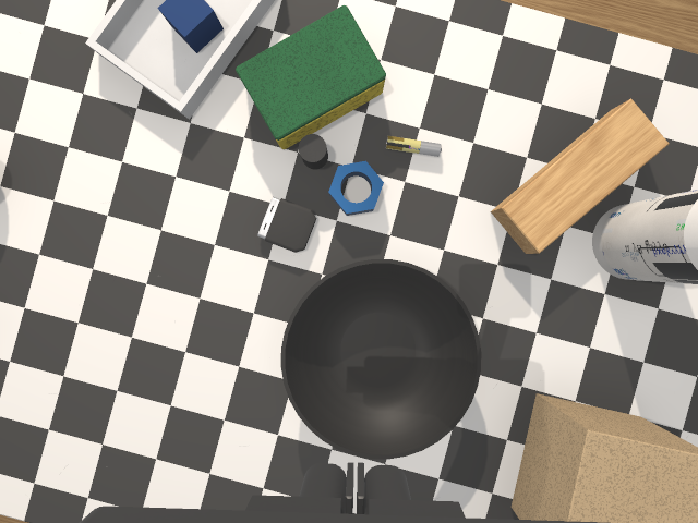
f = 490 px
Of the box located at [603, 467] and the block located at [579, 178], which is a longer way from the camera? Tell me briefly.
The block, it's more distant.
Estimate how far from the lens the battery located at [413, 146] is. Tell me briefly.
Maybe 0.400 metres.
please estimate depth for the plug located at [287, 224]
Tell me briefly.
The camera is 0.398 metres from the plug located at [287, 224].
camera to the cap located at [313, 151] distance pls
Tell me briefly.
Around 0.381 metres.
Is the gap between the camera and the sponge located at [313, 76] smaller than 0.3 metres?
no
